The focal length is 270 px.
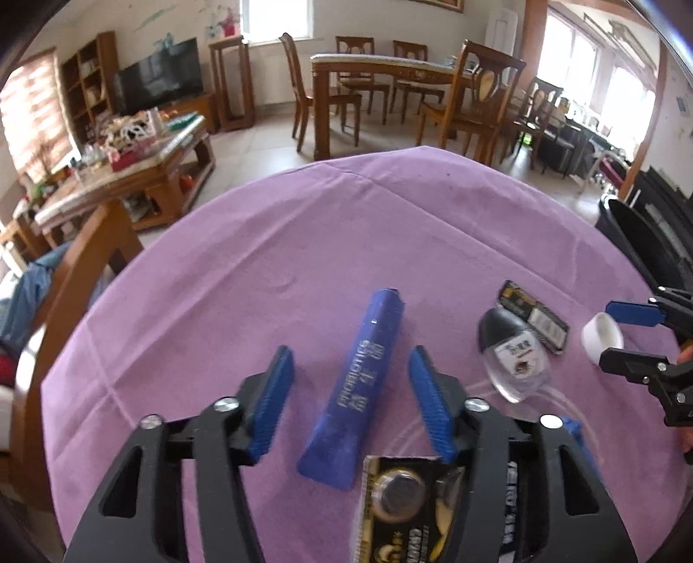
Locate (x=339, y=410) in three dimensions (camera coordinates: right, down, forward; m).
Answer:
(-0.003, 0.051, 0.106)

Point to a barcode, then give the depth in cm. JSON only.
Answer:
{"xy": [537, 316], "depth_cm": 14.5}

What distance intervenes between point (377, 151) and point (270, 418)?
2298 mm

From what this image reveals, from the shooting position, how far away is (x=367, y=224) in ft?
0.62

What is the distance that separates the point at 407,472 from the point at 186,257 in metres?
0.18

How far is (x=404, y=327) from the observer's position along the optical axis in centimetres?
14.2

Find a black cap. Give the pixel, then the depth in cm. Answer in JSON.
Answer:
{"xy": [499, 327], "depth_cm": 13.4}

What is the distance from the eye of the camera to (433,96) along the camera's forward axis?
250.2cm

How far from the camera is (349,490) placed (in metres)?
0.09

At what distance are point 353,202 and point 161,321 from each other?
163mm

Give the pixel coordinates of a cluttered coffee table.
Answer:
(130, 160)

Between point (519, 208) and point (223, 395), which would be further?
point (519, 208)

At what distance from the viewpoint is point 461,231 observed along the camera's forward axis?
7.56 inches

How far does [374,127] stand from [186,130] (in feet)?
6.04

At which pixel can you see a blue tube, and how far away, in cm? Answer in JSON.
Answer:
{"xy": [368, 368], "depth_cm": 11.7}

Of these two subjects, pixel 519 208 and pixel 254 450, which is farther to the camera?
pixel 519 208

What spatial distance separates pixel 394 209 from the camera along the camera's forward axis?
0.663 ft

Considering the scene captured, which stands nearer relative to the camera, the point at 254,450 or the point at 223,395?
the point at 254,450

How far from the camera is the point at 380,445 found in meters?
0.10

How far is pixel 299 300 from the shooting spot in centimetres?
15.0

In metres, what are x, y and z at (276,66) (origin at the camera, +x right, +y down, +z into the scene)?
(-0.839, -2.657, 2.263)
